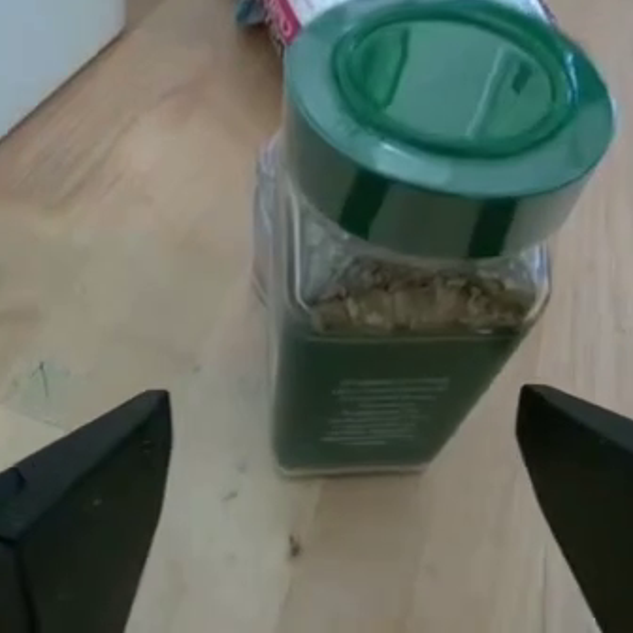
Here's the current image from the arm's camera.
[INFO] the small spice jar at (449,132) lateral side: right
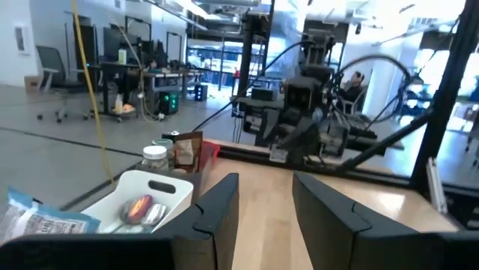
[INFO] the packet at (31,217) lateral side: left
